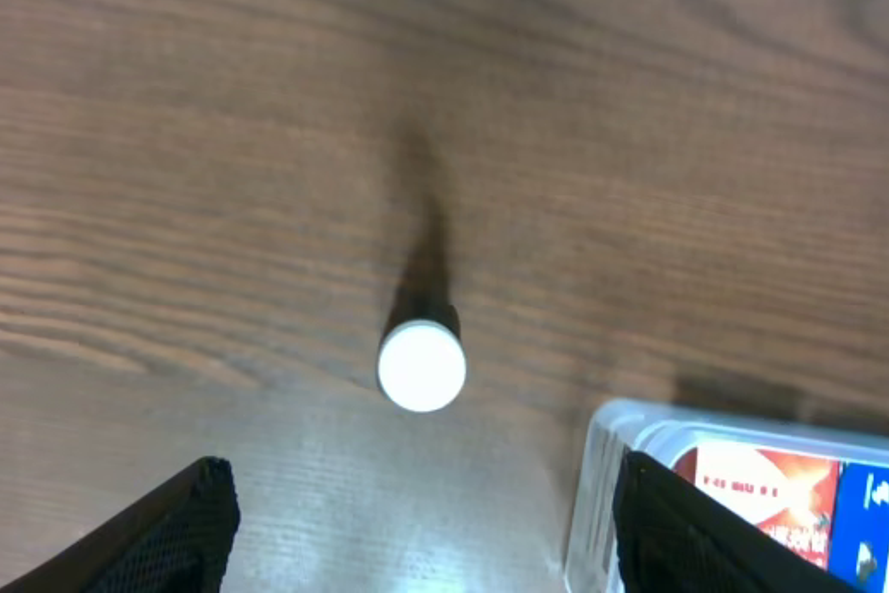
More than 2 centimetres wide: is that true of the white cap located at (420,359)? yes
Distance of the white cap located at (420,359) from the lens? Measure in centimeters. 18.7
